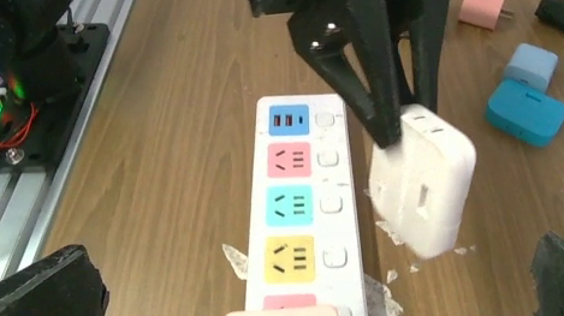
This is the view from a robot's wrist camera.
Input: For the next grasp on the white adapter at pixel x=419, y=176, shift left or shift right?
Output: right
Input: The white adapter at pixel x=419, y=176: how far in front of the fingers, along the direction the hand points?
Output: 10.9 centimeters
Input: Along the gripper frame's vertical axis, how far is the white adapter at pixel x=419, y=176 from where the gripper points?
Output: down by 5.1 centimeters
